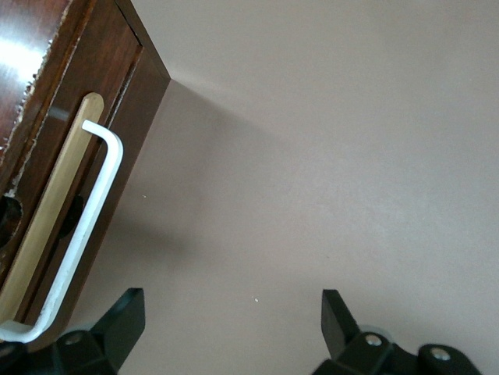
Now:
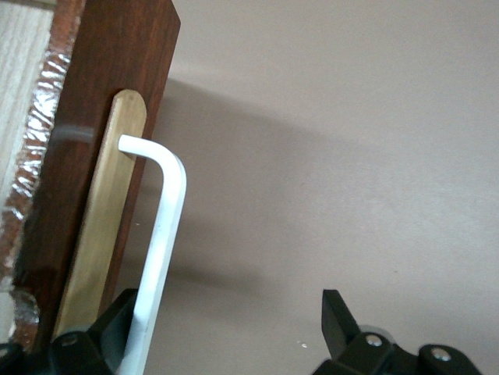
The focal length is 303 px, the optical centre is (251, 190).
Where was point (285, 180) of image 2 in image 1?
[263, 181]
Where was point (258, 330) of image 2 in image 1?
[226, 286]
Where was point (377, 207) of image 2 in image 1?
[324, 211]
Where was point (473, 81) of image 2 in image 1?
[405, 133]
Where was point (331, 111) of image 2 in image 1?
[305, 136]
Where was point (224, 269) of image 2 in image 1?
[208, 239]
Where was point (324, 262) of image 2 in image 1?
[281, 244]
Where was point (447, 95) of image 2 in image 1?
[386, 140]
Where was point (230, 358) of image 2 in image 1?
[203, 303]
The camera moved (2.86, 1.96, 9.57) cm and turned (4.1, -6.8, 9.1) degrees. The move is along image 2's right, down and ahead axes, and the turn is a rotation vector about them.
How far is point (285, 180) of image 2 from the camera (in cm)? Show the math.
Match in image 1: (263, 181)
Lens distortion: small
Without the rotation = (263, 181) rotated by (-4.1, 6.8, -9.1) degrees = (299, 198)
Shift in y = 198 − 180 = 18 px
Pixels from centre = 198 − 190 = 8 px
Depth = (focal length × move down − pixels from centre × move ahead) / shift = (303 × 1.96 − 8 × 9.57) / 18 = (593.88 − 76.56) / 18 = 517.32 / 18 = 28.7 cm
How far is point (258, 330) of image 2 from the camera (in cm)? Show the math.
Match in image 1: (226, 286)
Lens distortion: small
Without the rotation = (226, 286) rotated by (-4.1, 6.8, -9.1) degrees = (279, 310)
Shift in x = 279 − 258 = 21 px
Pixels from centre = 279 − 251 = 28 px
Depth = (focal length × move right − pixels from centre × move ahead) / shift = (303 × 2.86 − 28 × 9.57) / 21 = (866.58 − 267.96) / 21 = 598.62 / 21 = 28.5 cm
